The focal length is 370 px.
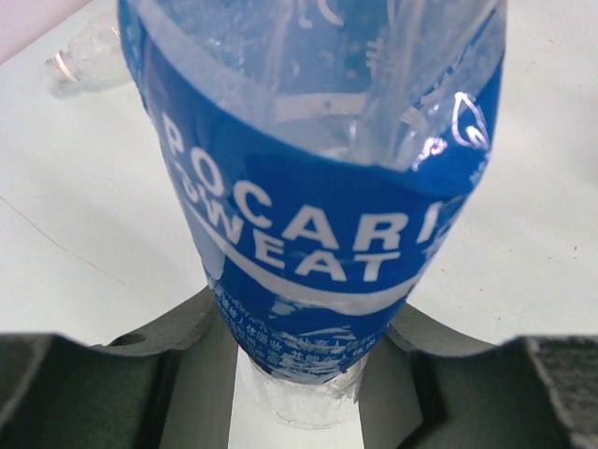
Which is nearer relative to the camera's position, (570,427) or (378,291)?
(570,427)

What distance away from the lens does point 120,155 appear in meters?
0.385

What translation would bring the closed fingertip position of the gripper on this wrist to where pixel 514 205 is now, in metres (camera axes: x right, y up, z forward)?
(0.194, 0.038, 0.179)

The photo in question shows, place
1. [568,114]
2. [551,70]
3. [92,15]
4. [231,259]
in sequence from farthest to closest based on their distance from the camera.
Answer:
[92,15]
[551,70]
[568,114]
[231,259]

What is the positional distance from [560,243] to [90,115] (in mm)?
495

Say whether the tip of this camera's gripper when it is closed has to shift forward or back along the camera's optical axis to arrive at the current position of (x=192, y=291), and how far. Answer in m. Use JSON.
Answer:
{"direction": "forward", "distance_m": 0.169}

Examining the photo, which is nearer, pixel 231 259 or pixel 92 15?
pixel 231 259

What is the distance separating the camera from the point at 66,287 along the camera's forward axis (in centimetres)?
32.9

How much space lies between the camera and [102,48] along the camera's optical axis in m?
0.399

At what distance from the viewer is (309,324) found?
0.222 ft

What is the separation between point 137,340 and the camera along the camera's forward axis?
0.245ft

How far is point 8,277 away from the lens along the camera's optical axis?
33.7cm

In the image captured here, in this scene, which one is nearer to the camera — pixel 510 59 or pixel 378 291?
pixel 378 291

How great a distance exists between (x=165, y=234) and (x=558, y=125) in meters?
0.398

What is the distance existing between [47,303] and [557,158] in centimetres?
49.1

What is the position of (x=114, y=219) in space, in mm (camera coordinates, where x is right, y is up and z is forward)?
(-183, 8, 354)

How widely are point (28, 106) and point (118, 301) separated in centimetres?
28.3

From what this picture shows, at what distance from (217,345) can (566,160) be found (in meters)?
0.381

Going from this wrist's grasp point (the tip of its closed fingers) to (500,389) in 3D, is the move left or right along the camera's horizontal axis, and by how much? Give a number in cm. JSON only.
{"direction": "right", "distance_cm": 2.6}

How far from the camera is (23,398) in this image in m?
0.034

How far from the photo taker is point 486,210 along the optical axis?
1.077 feet

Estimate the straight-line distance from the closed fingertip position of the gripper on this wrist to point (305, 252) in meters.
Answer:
0.095

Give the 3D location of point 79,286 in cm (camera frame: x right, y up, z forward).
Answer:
(-20.1, -5.4, 32.8)

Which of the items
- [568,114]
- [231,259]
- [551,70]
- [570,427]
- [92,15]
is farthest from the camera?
[92,15]

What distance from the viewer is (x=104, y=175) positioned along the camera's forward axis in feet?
1.234

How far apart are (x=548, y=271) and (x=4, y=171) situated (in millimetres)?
542

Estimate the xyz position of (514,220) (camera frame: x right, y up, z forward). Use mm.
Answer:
(189, 6, 323)
